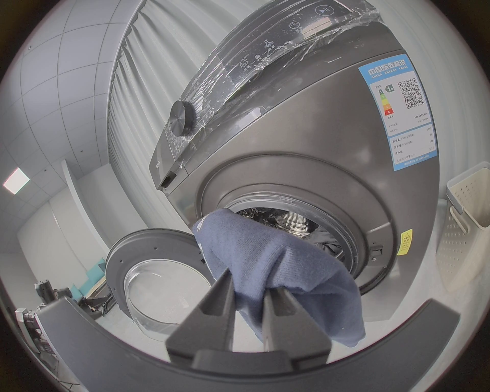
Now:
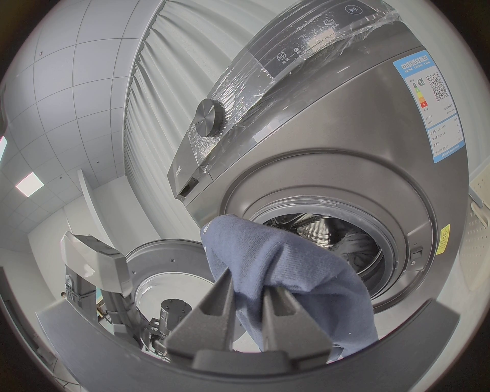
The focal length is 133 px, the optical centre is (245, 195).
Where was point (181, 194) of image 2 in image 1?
[162, 186]
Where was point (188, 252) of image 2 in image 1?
[170, 240]
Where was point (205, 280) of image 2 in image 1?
[188, 266]
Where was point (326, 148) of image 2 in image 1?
[283, 151]
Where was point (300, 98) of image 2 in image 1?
[259, 104]
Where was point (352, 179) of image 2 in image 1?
[308, 179]
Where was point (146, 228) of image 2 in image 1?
[132, 217]
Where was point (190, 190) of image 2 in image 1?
[169, 182]
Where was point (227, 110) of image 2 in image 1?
[197, 112]
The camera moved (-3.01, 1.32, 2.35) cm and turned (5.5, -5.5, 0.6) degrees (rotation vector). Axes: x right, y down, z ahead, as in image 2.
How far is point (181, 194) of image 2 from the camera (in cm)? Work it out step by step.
Same point in image 1: (162, 186)
Lens distortion: too large to triangulate
Depth by eye ≈ 36.4 cm
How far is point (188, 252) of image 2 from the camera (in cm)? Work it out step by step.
Same point in image 1: (170, 240)
Lens distortion: too large to triangulate
Depth by eye ≈ 30.3 cm
